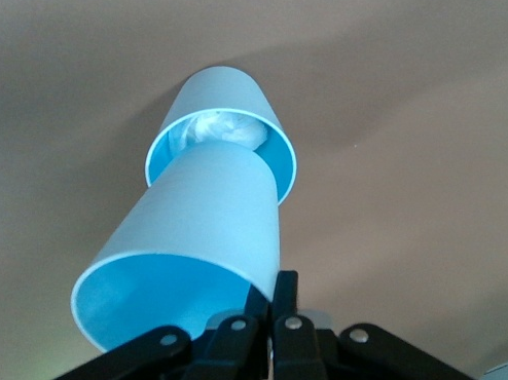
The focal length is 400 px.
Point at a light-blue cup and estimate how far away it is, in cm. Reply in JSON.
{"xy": [175, 240], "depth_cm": 12.9}
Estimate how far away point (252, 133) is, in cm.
22.8
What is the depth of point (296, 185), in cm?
32.6
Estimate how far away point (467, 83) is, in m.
0.302
